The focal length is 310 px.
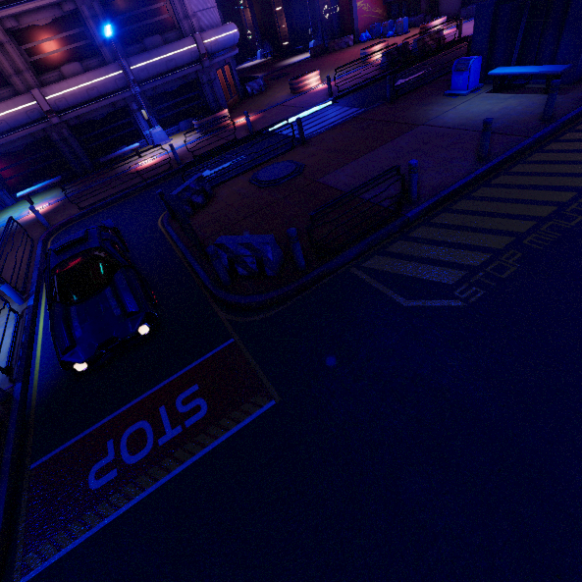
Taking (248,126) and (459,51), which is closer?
(248,126)

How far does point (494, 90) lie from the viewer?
40.9 feet

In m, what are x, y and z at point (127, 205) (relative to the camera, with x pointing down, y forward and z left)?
(-3.91, 14.11, 7.50)

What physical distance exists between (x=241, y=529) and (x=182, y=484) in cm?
116

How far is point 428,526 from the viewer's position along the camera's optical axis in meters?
3.68

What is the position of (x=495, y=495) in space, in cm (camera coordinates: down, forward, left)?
(238, 375, -237)

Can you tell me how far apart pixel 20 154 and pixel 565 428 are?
26.2 m

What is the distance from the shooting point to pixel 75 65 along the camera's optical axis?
17418mm

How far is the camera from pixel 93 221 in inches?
539

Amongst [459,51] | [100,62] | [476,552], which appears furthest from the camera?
[459,51]

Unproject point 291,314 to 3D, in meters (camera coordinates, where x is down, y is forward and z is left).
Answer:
(0.49, 6.64, -0.01)

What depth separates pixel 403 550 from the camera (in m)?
3.58

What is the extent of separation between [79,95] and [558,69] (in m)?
22.4

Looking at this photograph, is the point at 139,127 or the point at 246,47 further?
the point at 246,47

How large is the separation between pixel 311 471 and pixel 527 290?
4.84 metres

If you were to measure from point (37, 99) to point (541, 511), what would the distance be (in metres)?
24.6

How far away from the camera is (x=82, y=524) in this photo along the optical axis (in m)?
4.54

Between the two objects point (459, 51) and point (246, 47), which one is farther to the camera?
point (246, 47)

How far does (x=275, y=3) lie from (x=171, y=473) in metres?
49.4

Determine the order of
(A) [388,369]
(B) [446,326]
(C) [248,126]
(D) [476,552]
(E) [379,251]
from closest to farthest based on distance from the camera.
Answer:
(D) [476,552] → (A) [388,369] → (B) [446,326] → (E) [379,251] → (C) [248,126]

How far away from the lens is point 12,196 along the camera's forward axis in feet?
61.6

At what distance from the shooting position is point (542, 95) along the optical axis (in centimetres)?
1122

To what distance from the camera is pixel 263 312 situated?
6.88 m
